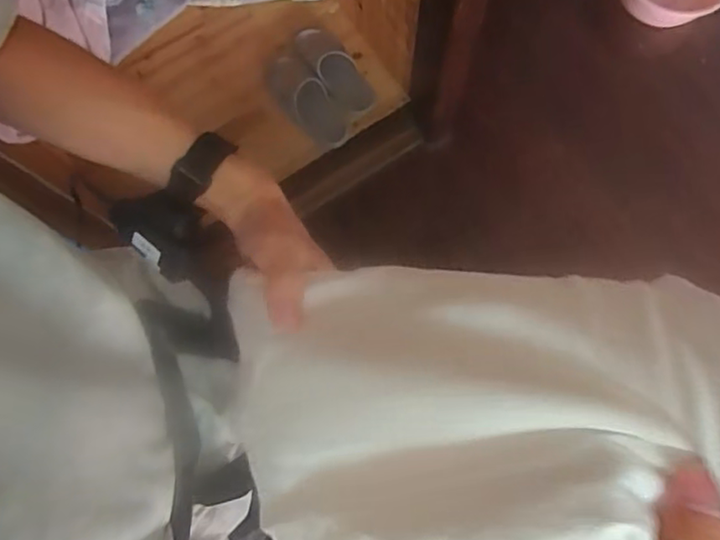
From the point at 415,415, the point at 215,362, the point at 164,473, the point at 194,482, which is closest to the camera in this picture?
the point at 415,415

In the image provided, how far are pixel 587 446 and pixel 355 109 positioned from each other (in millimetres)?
1352

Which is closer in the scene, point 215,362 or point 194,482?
point 194,482

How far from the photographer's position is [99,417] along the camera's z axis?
0.39 metres

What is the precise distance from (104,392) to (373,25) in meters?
1.21

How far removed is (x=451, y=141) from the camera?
1.76 meters

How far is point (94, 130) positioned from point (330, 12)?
125.3cm

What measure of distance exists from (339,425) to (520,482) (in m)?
0.10

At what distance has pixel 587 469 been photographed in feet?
0.73

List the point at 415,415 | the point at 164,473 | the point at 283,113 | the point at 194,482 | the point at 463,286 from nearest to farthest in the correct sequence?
the point at 415,415, the point at 463,286, the point at 164,473, the point at 194,482, the point at 283,113

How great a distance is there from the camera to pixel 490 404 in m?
0.25

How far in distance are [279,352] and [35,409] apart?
12.5 centimetres

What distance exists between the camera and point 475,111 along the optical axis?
1707 mm

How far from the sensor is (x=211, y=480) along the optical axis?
1.743 ft

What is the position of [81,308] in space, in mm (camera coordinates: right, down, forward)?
(-174, 23, 398)

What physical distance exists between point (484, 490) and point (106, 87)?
0.34 m

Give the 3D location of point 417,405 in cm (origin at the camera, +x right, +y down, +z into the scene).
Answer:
(2.5, 5.6, 27.1)

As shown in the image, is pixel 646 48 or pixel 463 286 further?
pixel 646 48

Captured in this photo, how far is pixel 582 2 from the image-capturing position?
5.630 feet

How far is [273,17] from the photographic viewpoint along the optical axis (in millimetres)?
1536

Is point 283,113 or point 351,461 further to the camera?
point 283,113

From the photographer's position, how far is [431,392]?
0.27 meters

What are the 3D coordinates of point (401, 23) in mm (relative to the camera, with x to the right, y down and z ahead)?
(87, -519, 1269)
